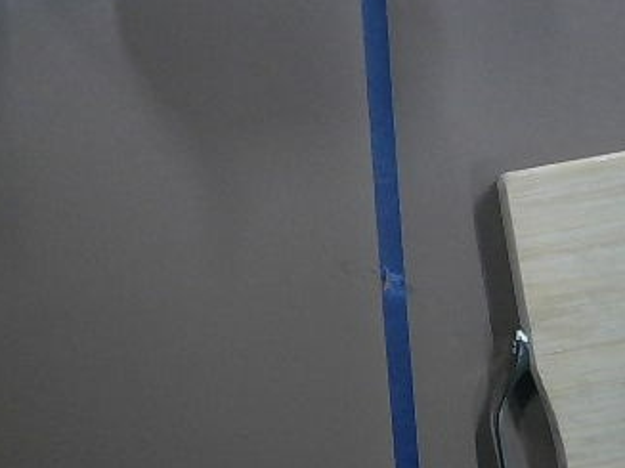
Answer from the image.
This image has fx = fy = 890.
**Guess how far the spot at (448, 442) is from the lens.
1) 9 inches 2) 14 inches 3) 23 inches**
2

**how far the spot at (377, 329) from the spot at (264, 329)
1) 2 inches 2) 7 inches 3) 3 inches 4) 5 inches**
1

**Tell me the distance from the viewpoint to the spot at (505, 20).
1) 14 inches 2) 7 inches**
1

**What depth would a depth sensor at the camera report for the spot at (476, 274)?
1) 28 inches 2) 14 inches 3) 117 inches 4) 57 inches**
2

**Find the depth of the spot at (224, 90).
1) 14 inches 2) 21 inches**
1

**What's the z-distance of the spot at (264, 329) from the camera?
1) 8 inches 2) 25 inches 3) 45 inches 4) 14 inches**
4

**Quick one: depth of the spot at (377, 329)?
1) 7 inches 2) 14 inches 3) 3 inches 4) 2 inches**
2

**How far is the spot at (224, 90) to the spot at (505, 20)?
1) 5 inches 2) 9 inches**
1

